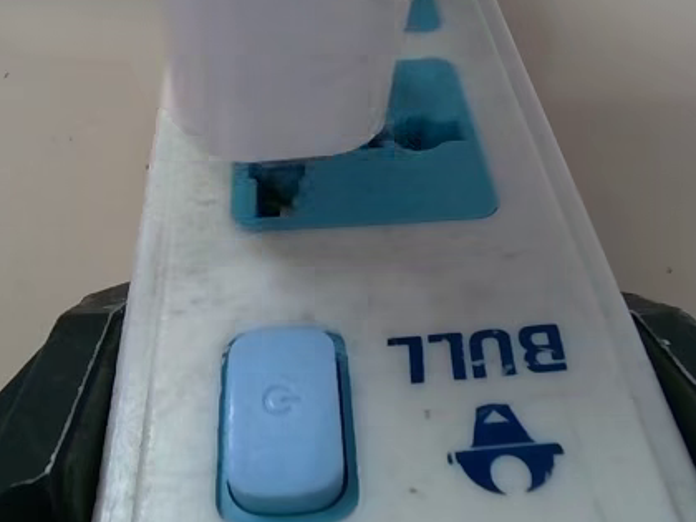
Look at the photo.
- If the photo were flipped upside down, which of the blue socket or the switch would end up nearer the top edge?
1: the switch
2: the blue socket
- 1
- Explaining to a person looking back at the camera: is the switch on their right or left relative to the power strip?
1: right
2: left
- 1
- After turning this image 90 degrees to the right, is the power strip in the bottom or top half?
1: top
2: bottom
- 2
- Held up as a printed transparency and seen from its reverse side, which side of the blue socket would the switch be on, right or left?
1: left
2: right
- 2
